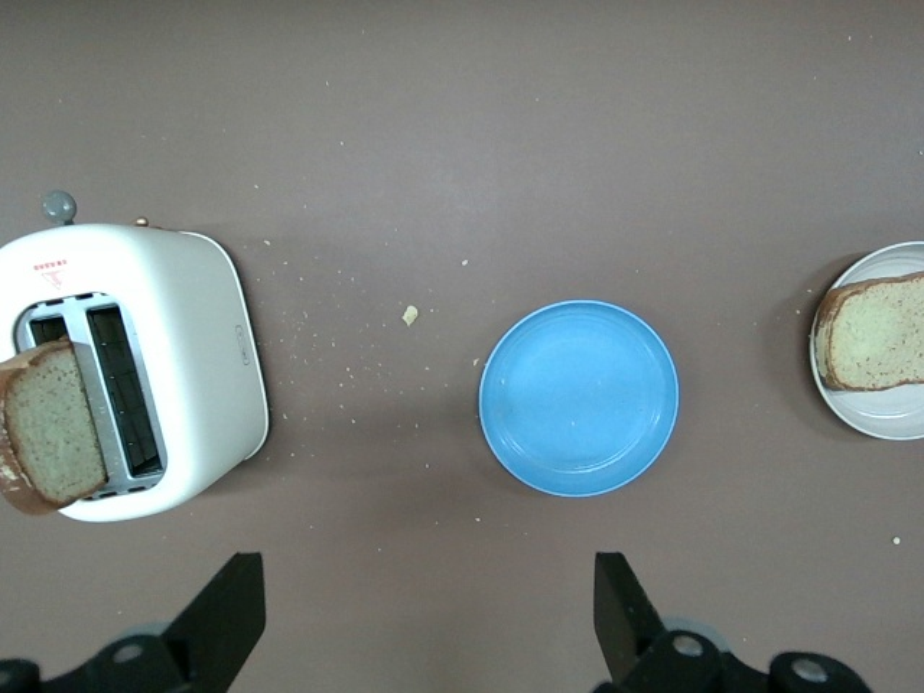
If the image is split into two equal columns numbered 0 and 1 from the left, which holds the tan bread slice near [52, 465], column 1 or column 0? column 0
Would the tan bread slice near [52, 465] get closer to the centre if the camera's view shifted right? no
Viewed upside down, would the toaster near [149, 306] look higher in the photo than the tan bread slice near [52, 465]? no
